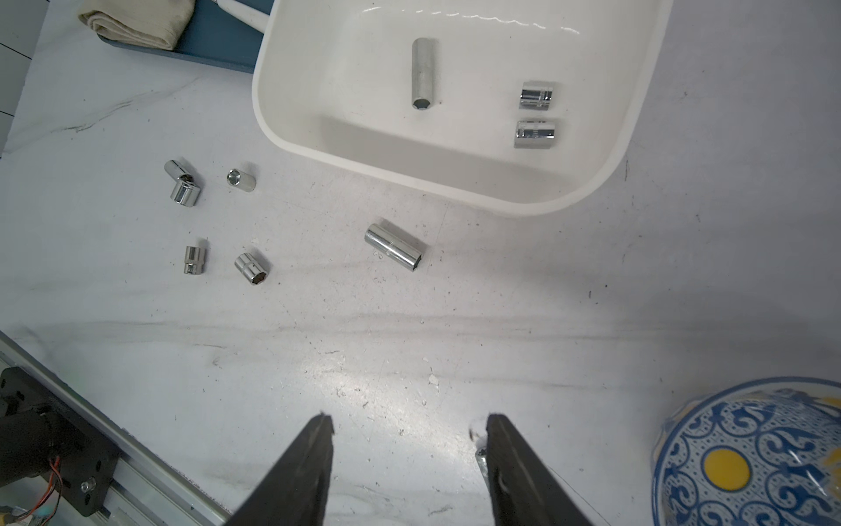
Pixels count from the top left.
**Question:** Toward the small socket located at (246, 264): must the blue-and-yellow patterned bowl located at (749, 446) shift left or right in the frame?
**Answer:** left

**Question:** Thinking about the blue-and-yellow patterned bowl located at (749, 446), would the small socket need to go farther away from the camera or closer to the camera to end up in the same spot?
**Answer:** closer

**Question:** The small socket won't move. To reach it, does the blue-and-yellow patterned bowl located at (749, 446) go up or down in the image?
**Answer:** up

